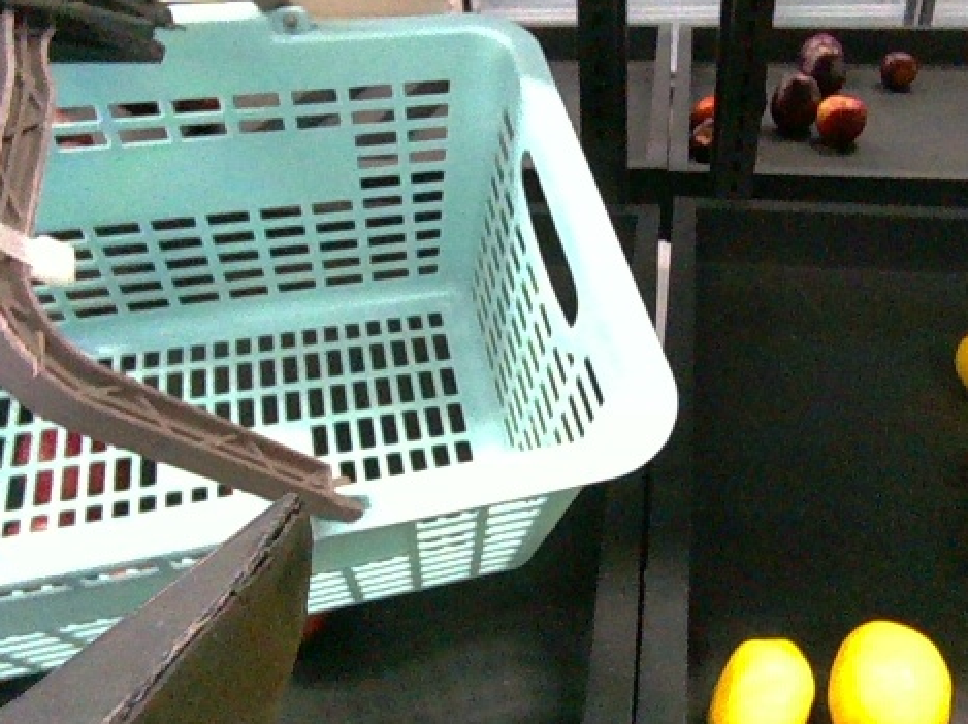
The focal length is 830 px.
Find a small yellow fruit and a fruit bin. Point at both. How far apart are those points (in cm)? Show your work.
Small yellow fruit: pixel (760, 702), depth ≈ 46.1 cm
Fruit bin: pixel (287, 207), depth ≈ 52.2 cm
Difference in the image plane ≈ 40.8 cm
Depth difference = 52.2 − 46.1 = 6.1 cm
Total distance = √(difference in the image plane² + depth difference²) = √(40.8² + 6.1²) = 41.3 cm
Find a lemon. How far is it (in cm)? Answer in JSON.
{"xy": [890, 681], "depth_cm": 45.8}
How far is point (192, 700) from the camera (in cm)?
7.4
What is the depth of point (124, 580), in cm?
28.5
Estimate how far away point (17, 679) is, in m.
0.416
